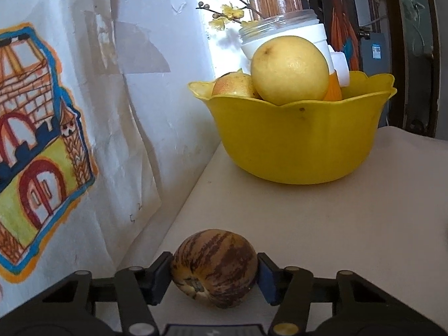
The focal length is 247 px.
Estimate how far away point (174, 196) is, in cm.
22.6
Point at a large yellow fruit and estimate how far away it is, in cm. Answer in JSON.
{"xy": [289, 71], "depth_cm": 13.2}
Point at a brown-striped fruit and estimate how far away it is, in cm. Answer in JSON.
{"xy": [215, 264], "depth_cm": 12.4}
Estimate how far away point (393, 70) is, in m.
1.457
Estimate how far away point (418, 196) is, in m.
0.183
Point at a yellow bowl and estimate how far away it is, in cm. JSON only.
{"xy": [297, 140], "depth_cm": 17.7}
